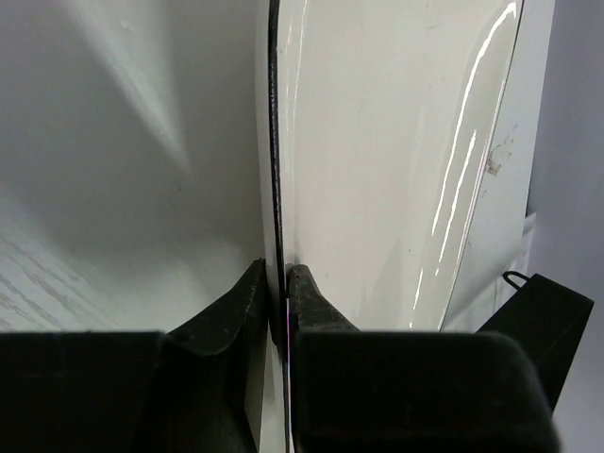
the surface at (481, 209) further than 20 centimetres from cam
Yes
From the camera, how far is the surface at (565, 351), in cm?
Maybe 38.8 centimetres.
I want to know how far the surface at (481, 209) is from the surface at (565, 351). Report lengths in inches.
9.0 inches or so.
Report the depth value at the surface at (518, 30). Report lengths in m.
The depth is 0.214 metres.
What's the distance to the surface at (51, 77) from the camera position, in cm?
Approximately 10.1 centimetres.
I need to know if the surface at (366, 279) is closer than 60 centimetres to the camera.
Yes
